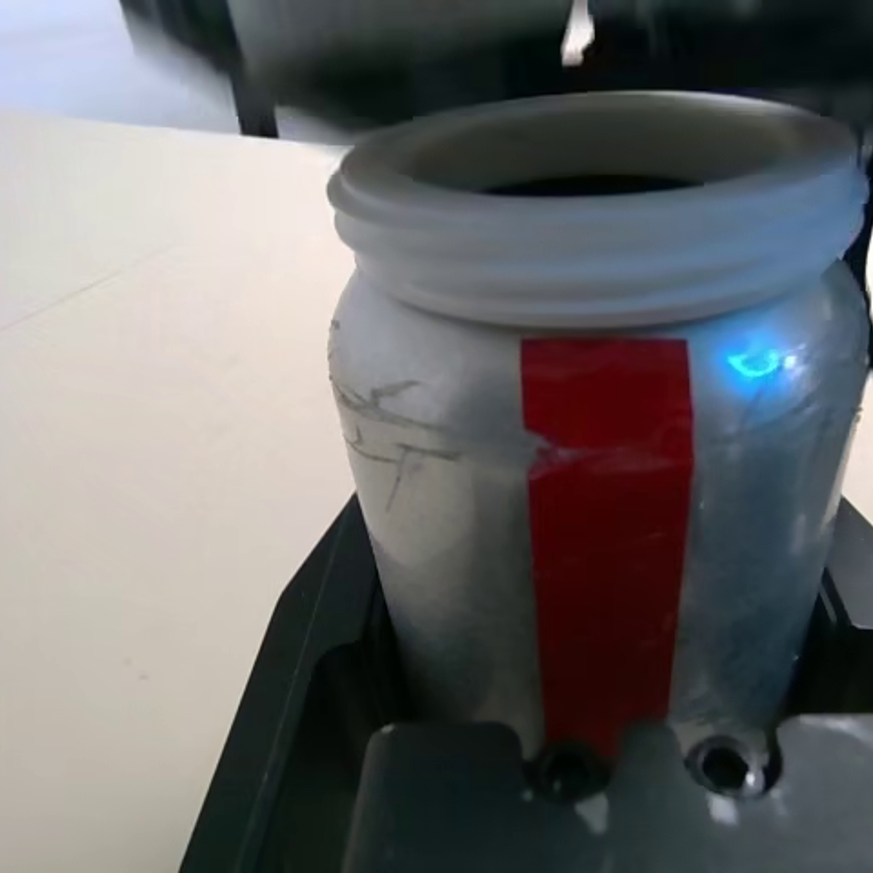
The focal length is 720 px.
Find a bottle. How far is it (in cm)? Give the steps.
Pixel: (602, 528)
Opposite edges: (342, 426), (852, 426)
Apparent size = 852 - 342 = 510 px
True size ≈ 5.3 cm
Depth = focal length · true size / apparent size = 720 · 5.3 / 510 = 7.5 cm
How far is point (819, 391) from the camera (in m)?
0.07
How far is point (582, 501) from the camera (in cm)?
6.7
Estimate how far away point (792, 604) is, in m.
0.08
